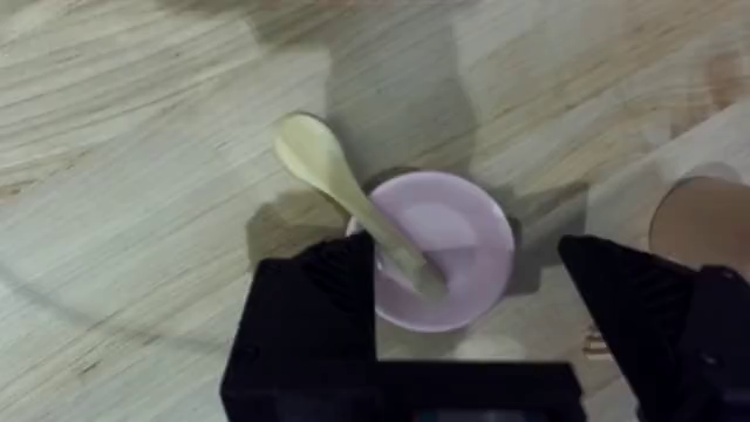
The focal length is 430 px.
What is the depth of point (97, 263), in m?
0.189
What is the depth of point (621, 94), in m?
0.222
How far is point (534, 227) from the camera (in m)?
0.234
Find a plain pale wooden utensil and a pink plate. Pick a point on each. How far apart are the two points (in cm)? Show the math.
Plain pale wooden utensil: at (308, 147), depth ≈ 19.5 cm
Pink plate: at (438, 206), depth ≈ 20.6 cm
Offset in the image plane ≈ 6.7 cm
Depth offset = 20.6 − 19.5 = 1.1 cm
Distance = √(offset in the image plane² + depth offset²) = √(6.7² + 1.1²) = 6.8 cm
